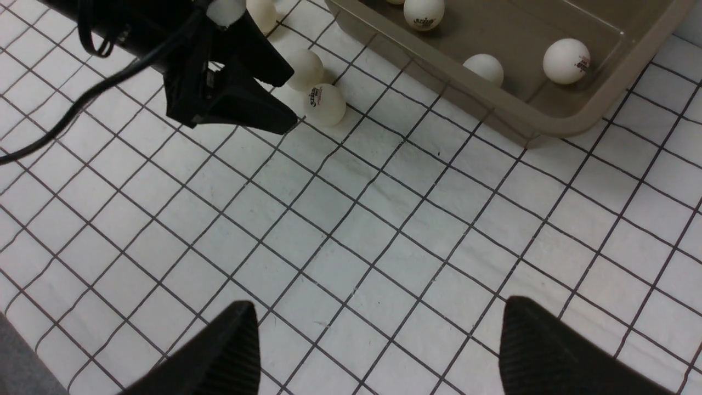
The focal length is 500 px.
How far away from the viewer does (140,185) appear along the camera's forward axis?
0.471 metres

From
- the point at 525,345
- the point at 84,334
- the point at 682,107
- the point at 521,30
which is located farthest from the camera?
the point at 521,30

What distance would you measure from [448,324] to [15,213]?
16.17 inches

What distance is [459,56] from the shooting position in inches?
19.44

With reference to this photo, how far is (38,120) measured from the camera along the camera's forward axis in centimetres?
50.5

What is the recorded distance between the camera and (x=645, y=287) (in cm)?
40.1

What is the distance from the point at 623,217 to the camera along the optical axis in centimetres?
42.4

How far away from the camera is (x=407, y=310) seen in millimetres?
409

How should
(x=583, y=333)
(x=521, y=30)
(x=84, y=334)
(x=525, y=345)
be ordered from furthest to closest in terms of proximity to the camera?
(x=521, y=30)
(x=84, y=334)
(x=583, y=333)
(x=525, y=345)

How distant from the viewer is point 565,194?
0.435m

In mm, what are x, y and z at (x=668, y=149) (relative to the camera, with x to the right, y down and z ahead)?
(273, -51, 444)

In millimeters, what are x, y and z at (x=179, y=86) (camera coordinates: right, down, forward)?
(-112, -74, 306)

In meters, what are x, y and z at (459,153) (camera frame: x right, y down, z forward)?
(0.090, -0.048, 0.457)

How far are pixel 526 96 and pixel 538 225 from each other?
0.424 ft

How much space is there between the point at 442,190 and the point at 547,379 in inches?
14.11

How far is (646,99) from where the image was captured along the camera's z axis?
464mm

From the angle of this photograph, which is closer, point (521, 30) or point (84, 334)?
point (84, 334)

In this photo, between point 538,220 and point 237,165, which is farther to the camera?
point 237,165

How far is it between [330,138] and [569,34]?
25.9 centimetres

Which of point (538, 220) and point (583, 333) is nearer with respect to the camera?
point (583, 333)

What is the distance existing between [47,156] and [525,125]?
44.5 centimetres

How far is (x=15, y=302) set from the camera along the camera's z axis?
1.438ft

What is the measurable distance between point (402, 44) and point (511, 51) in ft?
0.498
